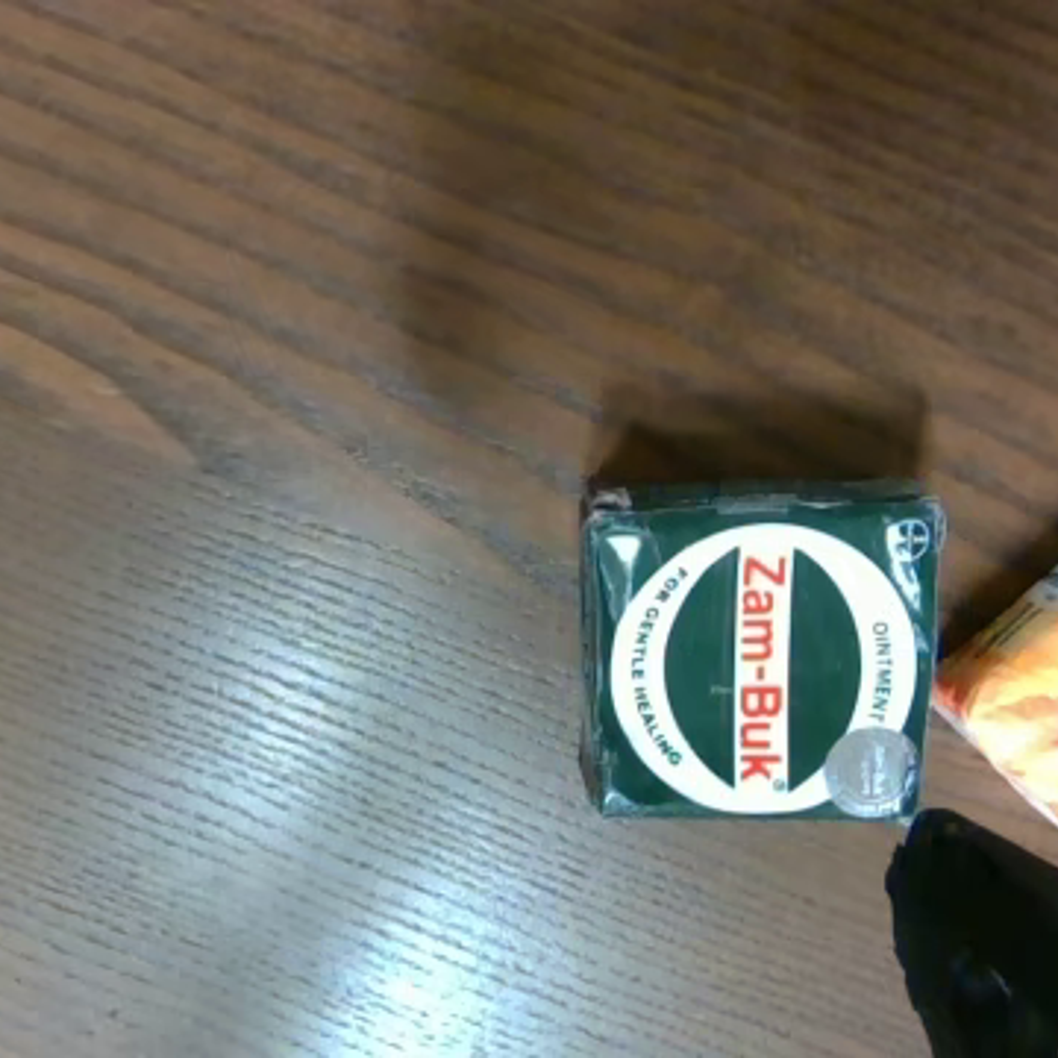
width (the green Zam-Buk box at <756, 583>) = 6.2 centimetres.
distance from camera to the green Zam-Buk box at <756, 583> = 17.2 centimetres.
